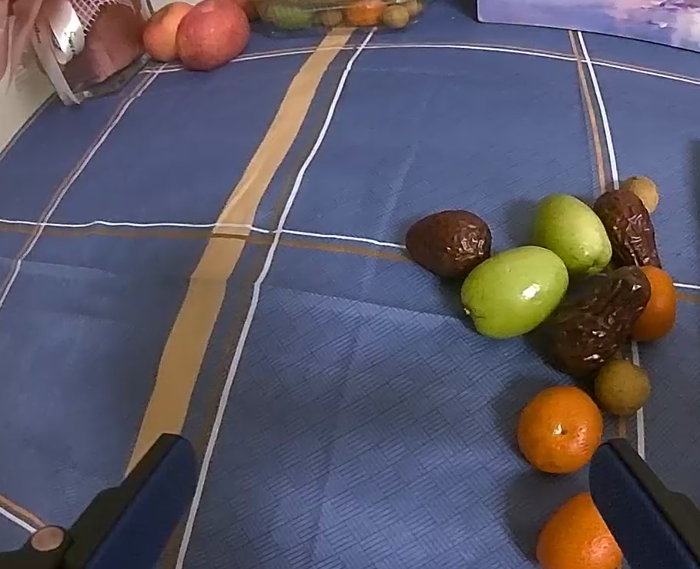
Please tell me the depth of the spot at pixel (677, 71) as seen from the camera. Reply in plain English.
I'd say 12.3 inches.
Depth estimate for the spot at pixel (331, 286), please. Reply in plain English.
Somewhere near 9.8 inches.
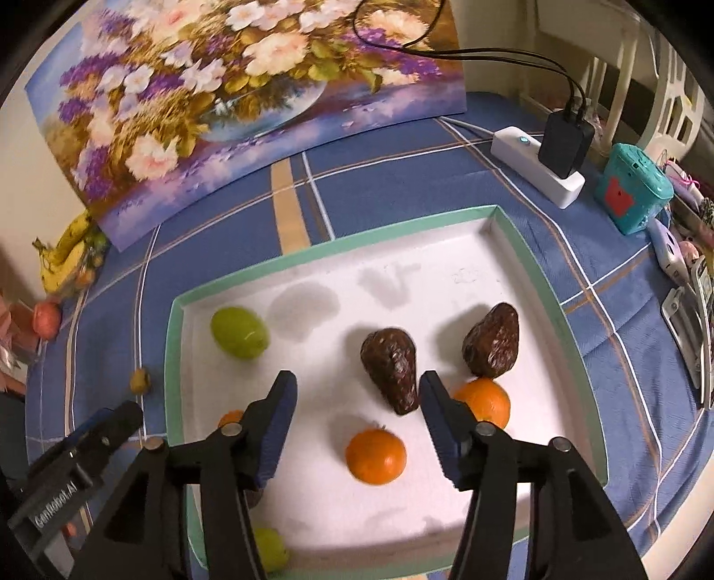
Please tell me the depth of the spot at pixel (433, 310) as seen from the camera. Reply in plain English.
I'd say 7.5 inches.
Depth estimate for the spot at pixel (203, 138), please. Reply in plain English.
Somewhere near 10.0 inches.
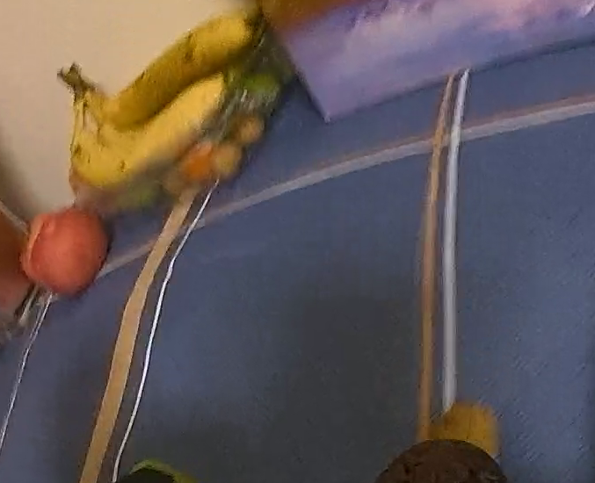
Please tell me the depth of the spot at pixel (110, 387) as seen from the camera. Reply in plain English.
I'd say 13.0 inches.
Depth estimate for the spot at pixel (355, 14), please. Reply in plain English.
Somewhere near 12.5 inches.
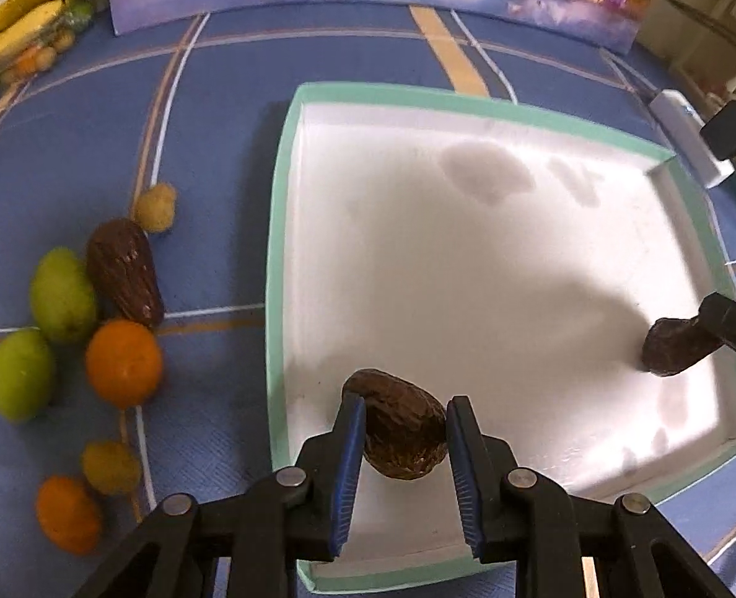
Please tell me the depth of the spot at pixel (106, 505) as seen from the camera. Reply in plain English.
I'd say 4.8 inches.
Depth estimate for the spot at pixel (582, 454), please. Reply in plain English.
Somewhere near 6.0 inches.
